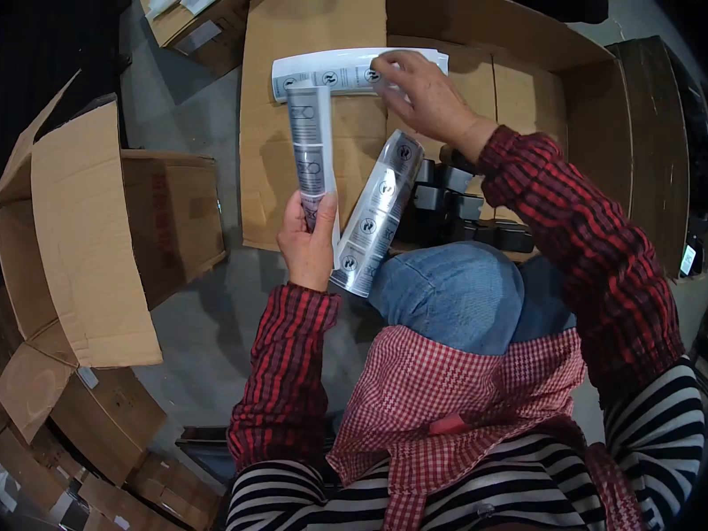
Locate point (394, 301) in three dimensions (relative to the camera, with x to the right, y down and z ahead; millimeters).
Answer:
(56, 50, 374)

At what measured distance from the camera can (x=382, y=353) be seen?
366 millimetres

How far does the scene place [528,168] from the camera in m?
0.198

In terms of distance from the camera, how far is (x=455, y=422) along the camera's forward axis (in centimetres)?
25.5

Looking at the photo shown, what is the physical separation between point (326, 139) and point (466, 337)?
0.251 m

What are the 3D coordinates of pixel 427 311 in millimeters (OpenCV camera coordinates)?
(87, 54, 309)

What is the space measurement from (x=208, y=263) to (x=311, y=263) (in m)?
0.424

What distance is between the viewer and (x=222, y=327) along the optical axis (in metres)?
0.799

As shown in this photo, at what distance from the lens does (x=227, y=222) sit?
662 millimetres

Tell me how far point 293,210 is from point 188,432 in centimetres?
136.8

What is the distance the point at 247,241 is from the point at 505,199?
422mm

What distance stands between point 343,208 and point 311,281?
0.474 feet

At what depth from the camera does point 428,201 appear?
557 mm

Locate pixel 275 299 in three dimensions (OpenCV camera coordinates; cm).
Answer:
(-9.4, 4.1, 31.8)

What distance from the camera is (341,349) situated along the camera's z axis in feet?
2.619

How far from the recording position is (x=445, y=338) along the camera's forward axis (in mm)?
283

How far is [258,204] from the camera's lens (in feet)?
1.469

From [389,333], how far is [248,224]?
30.9 cm
